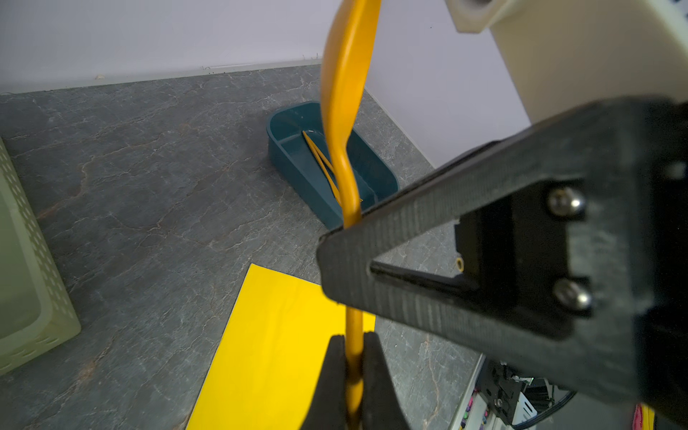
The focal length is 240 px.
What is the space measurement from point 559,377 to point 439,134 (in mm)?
673

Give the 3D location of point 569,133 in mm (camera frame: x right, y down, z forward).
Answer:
(50, -17, 55)

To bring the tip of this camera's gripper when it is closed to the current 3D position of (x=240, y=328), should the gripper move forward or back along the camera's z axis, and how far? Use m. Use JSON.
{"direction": "forward", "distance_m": 0.208}

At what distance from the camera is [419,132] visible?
69.4cm

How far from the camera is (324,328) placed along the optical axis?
342 millimetres

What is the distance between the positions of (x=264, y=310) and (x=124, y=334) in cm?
14.3

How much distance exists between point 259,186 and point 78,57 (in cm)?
32.1

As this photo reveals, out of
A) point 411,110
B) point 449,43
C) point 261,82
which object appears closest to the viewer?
point 261,82

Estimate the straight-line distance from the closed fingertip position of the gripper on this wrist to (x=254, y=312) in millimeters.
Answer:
263

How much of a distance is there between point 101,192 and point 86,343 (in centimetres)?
17.1

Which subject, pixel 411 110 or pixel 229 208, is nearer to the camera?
pixel 229 208

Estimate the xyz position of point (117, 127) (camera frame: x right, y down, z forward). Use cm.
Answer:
(-34.4, -11.7, 36.0)

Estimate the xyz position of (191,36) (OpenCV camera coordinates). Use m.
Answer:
(-0.292, -0.305, 0.450)

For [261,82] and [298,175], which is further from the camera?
[261,82]

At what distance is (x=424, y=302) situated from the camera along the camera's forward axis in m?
0.07

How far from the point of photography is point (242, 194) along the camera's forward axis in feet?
1.28

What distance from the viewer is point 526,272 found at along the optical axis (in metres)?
0.07

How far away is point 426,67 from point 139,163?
0.64 metres

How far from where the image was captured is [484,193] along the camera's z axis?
6.0 cm

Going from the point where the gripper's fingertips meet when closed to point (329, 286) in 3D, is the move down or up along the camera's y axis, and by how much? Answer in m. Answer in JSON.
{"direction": "up", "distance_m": 0.030}

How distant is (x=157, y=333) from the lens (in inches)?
10.64

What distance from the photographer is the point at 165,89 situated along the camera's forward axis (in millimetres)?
424

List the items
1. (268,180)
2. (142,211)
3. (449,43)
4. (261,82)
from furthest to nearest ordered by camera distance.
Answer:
(449,43), (261,82), (268,180), (142,211)

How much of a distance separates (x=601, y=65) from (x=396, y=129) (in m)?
0.62

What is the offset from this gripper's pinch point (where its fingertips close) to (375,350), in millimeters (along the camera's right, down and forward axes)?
(10, -7, -12)

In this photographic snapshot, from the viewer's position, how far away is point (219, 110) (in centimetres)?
45.1

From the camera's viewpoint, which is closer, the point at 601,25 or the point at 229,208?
the point at 601,25
